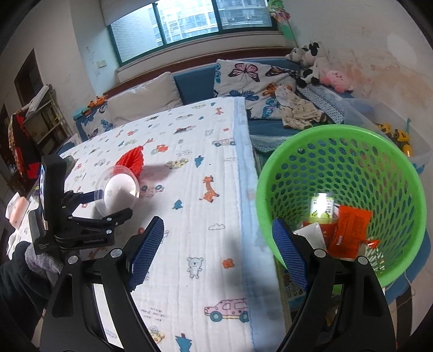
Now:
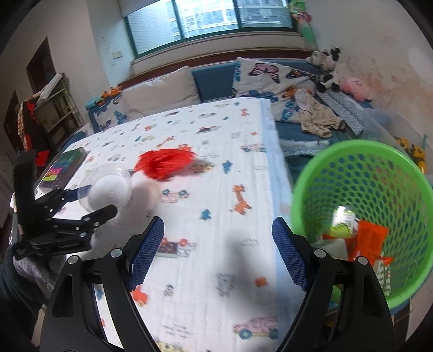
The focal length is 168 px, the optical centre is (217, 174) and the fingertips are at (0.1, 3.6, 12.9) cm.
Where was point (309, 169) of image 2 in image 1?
[275, 155]
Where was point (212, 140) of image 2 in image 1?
[187, 139]
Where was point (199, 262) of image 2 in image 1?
[171, 247]
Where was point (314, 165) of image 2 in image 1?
[280, 152]
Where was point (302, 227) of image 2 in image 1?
[266, 211]
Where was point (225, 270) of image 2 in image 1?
[195, 253]
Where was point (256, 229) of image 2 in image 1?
[223, 214]
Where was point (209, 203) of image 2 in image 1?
[181, 195]
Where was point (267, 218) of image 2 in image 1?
[234, 204]
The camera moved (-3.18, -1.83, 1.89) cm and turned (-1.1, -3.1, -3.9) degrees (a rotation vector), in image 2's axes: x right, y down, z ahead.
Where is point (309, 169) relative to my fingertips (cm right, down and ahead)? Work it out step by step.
Same point in image 1: (275, 155)
Lens distortion: too large to triangulate
Depth ≈ 21.9 cm
Right of the camera ≈ 13.4 cm
Down from the camera ≈ -0.8 cm
Offset = (right, down, depth) − fingertips = (13.4, -0.8, 21.9) − (0.1, 3.6, 12.9) = (13.3, -4.4, 9.0) cm
Between the fingers? no
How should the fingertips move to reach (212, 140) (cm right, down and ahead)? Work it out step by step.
Same point in image 1: (187, 139)
Lens distortion: too large to triangulate
Depth ≈ 35.3 cm
Right of the camera ≈ -1.2 cm
Down from the camera ≈ -7.3 cm
Offset = (right, down, depth) − fingertips = (-1.2, -7.3, 35.3) − (0.1, 3.6, 12.9) = (-1.3, -10.9, 22.4) cm
Between the fingers? no
